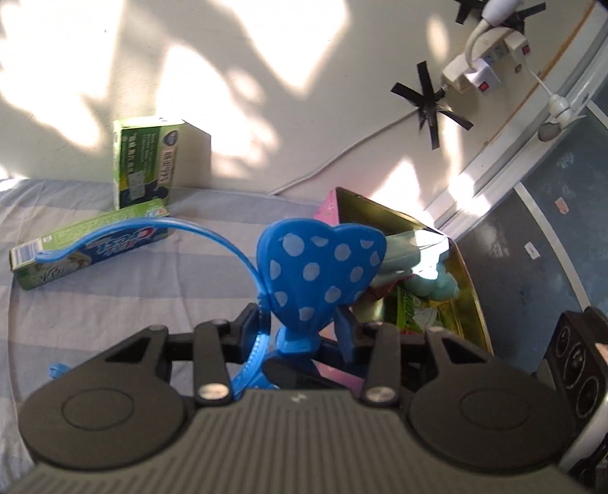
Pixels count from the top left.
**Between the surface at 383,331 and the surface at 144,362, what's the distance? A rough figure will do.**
approx. 8 centimetres

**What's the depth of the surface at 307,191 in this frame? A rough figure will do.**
approx. 49 centimetres

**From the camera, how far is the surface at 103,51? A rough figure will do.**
approx. 19 centimetres

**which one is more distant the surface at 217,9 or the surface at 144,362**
the surface at 217,9

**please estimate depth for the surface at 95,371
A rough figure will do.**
approx. 6 centimetres

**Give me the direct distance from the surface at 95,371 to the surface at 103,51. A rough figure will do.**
approx. 31 centimetres

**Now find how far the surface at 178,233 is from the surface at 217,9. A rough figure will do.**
approx. 27 centimetres

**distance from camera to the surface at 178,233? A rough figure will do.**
approx. 34 centimetres

